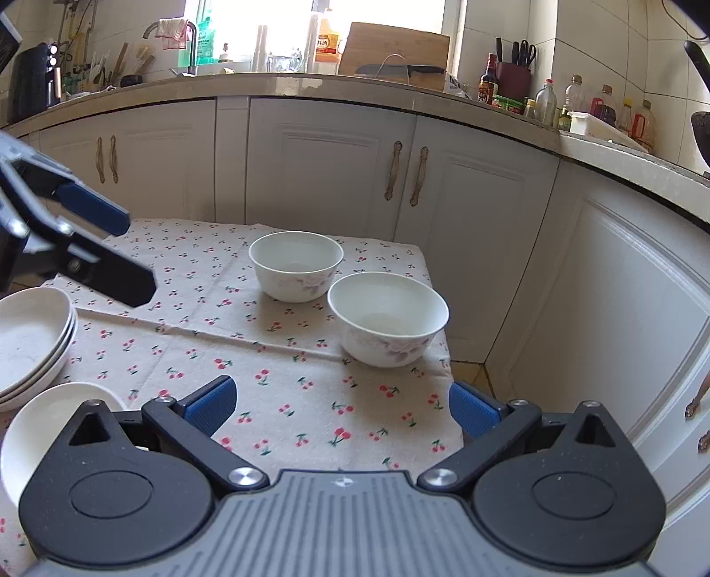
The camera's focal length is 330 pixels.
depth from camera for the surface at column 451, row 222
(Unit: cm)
Estimated at 76.5cm.
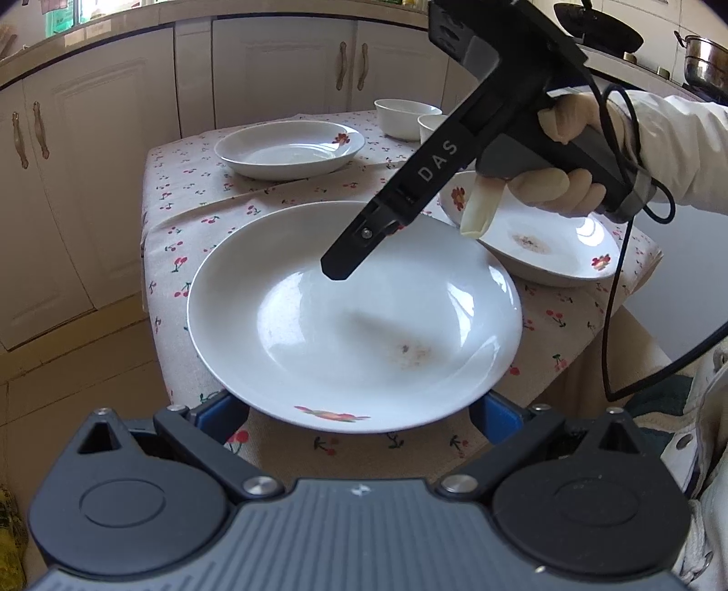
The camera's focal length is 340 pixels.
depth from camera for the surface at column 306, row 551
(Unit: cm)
Estimated at 4.3cm.
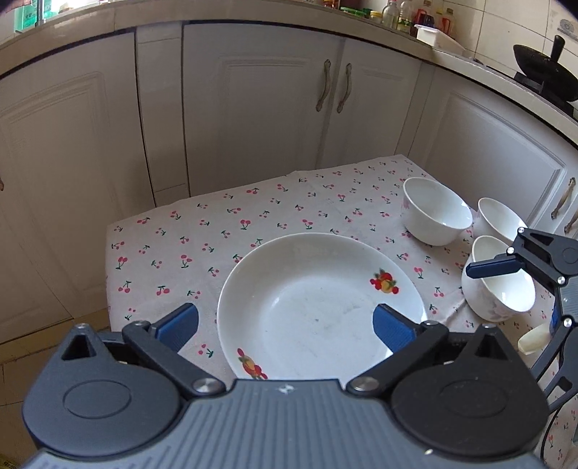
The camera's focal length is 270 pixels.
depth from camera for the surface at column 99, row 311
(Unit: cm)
Estimated at 65.8cm.
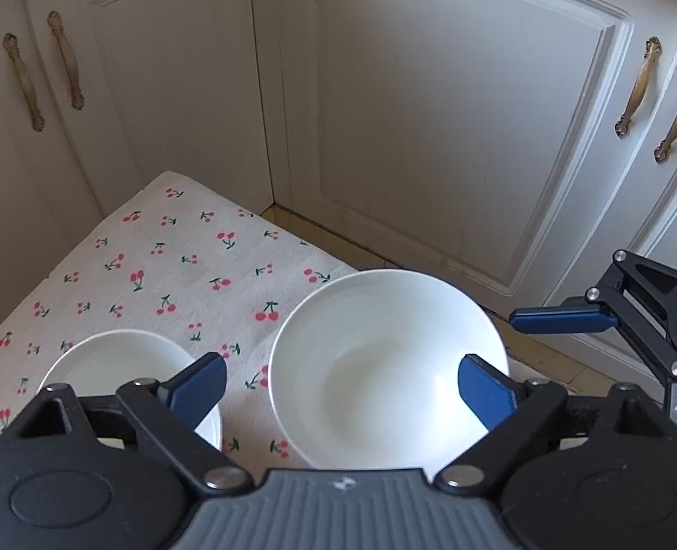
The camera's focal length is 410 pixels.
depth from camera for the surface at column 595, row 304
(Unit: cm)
Estimated at 17.2cm.
